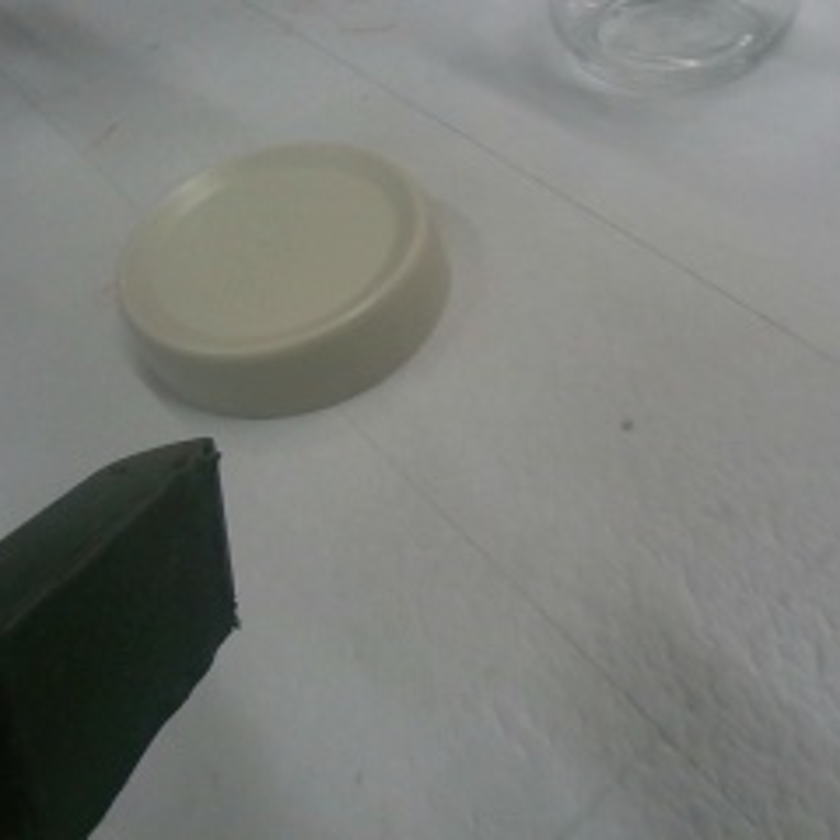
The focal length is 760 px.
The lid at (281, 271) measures 3.0 in across.
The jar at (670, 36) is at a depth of 10.6 in.
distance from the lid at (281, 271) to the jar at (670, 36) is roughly 6.7 in
